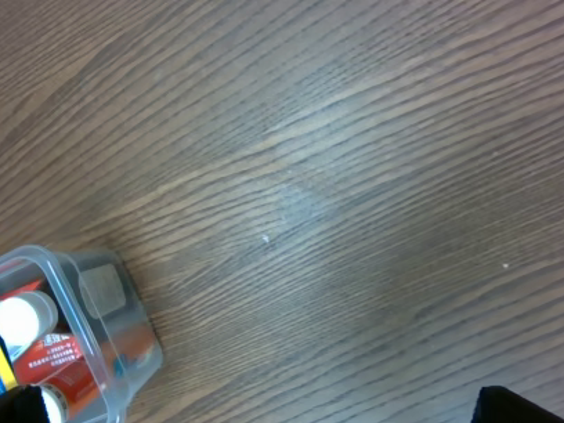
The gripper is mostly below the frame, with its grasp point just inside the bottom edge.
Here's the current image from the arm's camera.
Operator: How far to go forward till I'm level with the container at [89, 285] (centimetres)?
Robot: 19.7 cm
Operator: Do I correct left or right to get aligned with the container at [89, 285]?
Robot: left
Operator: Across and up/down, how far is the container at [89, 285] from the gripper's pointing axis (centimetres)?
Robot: 11.4 cm left, 8.1 cm down
